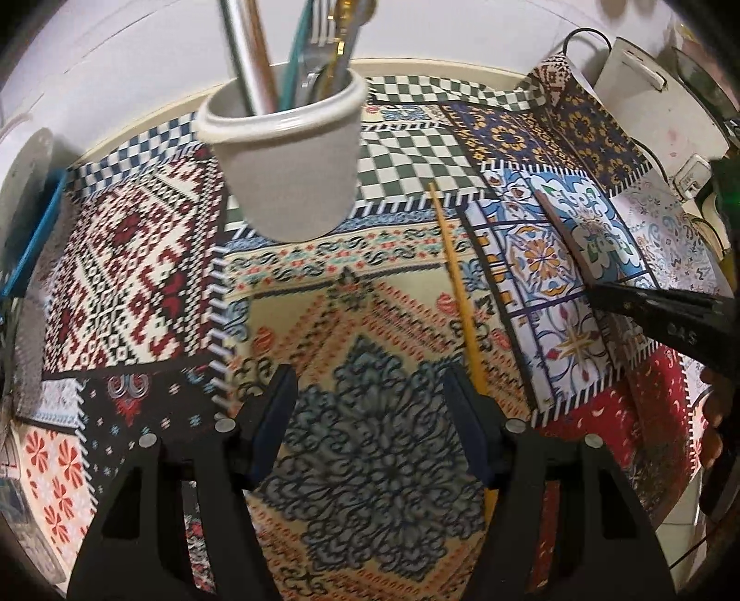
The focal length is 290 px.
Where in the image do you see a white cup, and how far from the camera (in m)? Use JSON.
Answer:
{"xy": [287, 156], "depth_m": 0.113}

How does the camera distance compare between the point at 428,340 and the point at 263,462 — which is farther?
the point at 428,340

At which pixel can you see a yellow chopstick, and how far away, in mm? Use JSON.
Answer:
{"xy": [456, 277], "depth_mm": 171}

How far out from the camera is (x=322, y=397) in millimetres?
138

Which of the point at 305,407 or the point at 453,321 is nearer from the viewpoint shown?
the point at 305,407

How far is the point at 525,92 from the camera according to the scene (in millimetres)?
268

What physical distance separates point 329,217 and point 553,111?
1.073 feet

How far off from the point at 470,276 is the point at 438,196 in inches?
2.72

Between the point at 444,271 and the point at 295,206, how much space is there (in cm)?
9.7

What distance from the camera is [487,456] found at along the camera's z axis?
0.066 meters

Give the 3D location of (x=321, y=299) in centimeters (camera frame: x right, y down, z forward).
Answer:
(-2.8, 0.1, 16.1)

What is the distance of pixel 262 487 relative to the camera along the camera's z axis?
115 millimetres

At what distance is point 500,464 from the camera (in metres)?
0.063

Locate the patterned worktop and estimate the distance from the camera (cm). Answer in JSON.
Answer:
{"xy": [379, 453], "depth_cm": 12.8}

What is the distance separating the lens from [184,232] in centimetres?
17.8

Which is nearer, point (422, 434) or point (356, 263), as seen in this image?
point (422, 434)

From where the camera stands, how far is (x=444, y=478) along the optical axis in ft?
0.400

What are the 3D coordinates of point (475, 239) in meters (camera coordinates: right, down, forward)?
(0.072, -0.041, 0.183)

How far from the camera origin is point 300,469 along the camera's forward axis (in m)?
0.122
